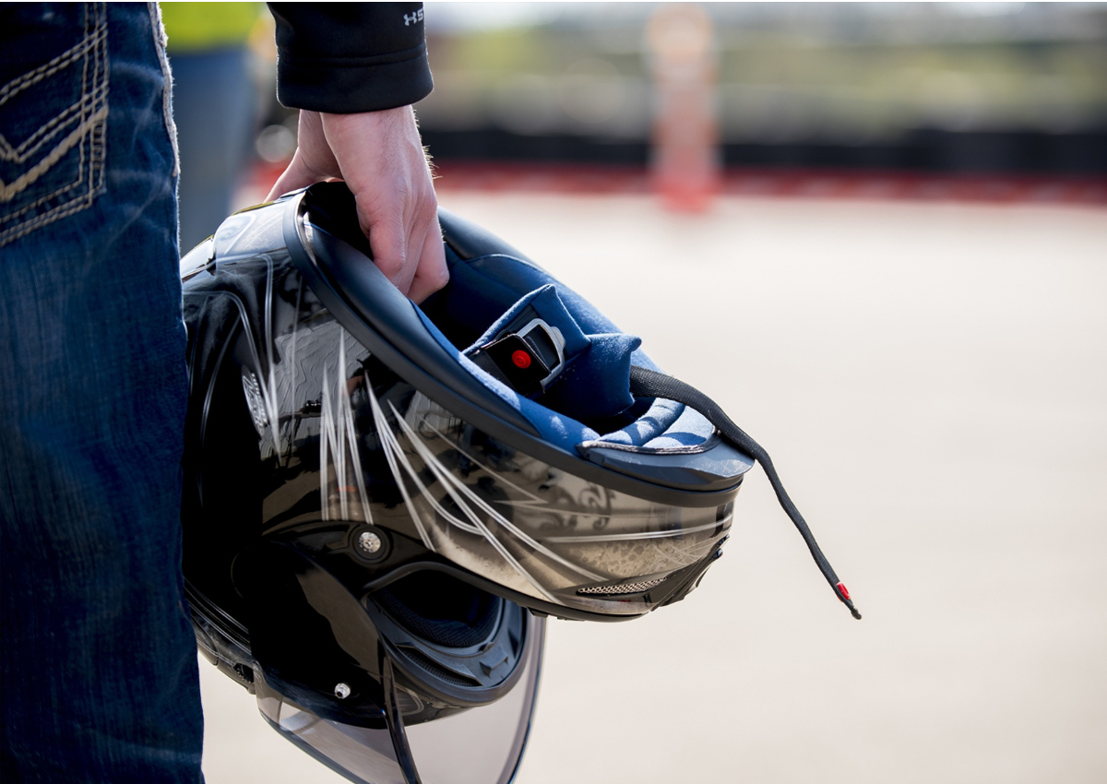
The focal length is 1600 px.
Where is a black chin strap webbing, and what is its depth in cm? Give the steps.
Pixel: (745, 445)
Endpoints: (635, 366), (860, 617)
Apparent span = sqrt((860 - 635)^2 + (617 - 366)^2) = 337 px
Real span ≈ 21.7 cm
Depth = focal length * real span / apparent span = 1600 * 21.7 / 337 = 103.0 cm
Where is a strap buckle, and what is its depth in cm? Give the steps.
Pixel: (526, 357)
Endpoints: (478, 364), (564, 348)
Apparent span = sqrt((564 - 478)^2 + (364 - 348)^2) = 87 px
Real span ≈ 5.6 cm
Depth = focal length * real span / apparent span = 1600 * 5.6 / 87 = 103.0 cm
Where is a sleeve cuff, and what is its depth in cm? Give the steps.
Pixel: (353, 83)
Endpoints: (277, 87), (433, 81)
Apparent span = sqrt((433 - 277)^2 + (87 - 81)^2) = 156 px
Real span ≈ 9.5 cm
Depth = focal length * real span / apparent span = 1600 * 9.5 / 156 = 97.4 cm
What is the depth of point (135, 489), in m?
0.92
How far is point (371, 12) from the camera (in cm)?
96.8
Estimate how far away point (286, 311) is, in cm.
96.9
